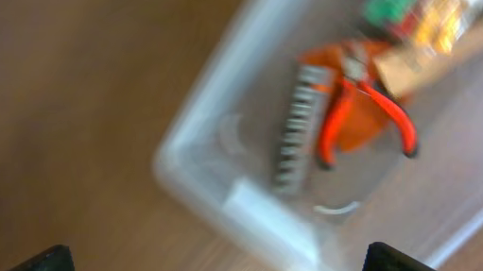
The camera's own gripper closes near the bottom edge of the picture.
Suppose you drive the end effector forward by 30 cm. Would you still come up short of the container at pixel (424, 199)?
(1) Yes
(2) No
2
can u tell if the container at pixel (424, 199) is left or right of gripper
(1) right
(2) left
1
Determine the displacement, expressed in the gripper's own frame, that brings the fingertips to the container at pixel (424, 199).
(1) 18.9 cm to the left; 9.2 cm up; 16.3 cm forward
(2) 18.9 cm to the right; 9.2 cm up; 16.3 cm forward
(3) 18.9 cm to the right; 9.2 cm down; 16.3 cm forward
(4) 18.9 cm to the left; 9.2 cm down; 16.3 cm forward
3
